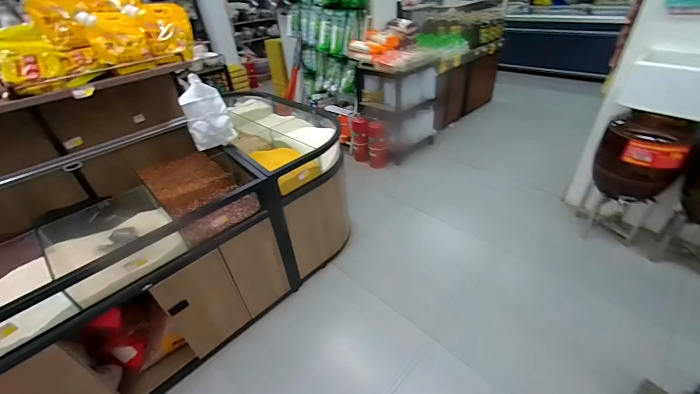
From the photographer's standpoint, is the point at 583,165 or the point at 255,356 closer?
the point at 255,356

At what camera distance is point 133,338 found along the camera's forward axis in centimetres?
146.0

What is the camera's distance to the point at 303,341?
5.218ft

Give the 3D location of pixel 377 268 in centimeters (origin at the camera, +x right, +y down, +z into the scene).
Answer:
(17.3, 45.4, 197.1)

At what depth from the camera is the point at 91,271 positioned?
106.1 centimetres

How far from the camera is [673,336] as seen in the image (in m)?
1.40

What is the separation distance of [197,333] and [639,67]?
96.74 inches

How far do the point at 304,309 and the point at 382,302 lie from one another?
1.473 ft

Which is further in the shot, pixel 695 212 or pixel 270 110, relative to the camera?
pixel 270 110

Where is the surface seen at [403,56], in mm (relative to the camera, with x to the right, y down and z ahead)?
(423, -1110, 2460)

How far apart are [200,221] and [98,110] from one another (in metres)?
0.66

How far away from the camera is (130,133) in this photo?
156.7 centimetres

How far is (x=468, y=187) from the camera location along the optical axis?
2532mm

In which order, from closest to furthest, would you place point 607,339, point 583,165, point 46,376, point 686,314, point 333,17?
1. point 46,376
2. point 686,314
3. point 607,339
4. point 583,165
5. point 333,17

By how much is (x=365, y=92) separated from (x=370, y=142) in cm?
43.8

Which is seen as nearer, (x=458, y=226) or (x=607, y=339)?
(x=607, y=339)

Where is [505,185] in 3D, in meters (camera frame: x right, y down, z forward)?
(1.191, -0.088, 2.385)

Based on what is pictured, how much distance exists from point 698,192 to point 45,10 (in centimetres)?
289.2

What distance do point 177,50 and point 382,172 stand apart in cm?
186.3

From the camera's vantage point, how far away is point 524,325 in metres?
1.78

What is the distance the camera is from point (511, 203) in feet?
7.68

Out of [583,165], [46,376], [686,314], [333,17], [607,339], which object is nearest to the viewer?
[46,376]

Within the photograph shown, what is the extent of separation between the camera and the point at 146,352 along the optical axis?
4.722 ft
